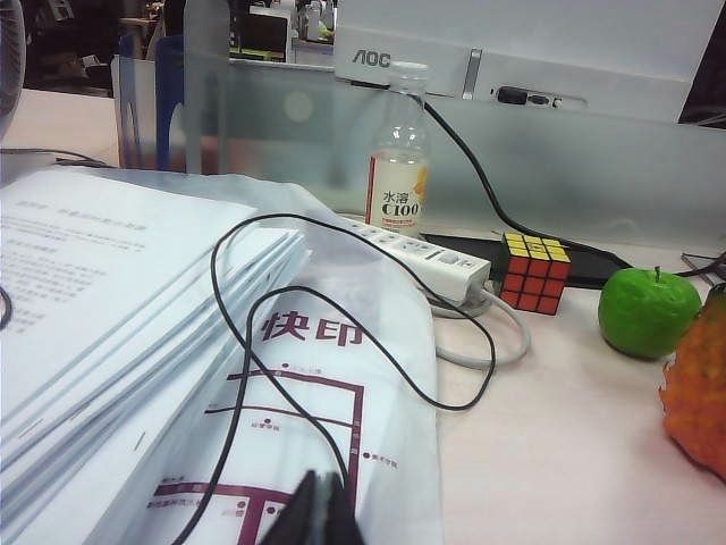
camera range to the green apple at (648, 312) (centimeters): 42.6
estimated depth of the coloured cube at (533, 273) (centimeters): 48.9
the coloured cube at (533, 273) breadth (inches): 2.2
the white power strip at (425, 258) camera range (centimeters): 48.7
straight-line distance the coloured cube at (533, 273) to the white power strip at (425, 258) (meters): 0.103
